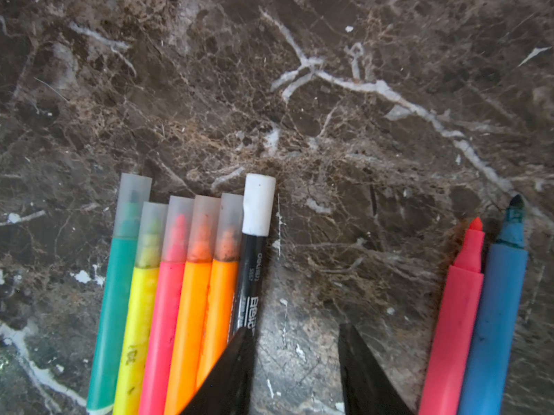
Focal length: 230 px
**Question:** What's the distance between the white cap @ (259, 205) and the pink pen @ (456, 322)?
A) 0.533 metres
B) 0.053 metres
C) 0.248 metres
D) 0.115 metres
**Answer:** D)

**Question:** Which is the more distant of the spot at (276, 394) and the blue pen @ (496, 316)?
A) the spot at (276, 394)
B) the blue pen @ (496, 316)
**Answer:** A)

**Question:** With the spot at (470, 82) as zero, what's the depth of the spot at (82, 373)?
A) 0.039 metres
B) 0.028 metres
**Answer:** A)

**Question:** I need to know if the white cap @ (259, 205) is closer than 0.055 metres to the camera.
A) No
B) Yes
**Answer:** A)

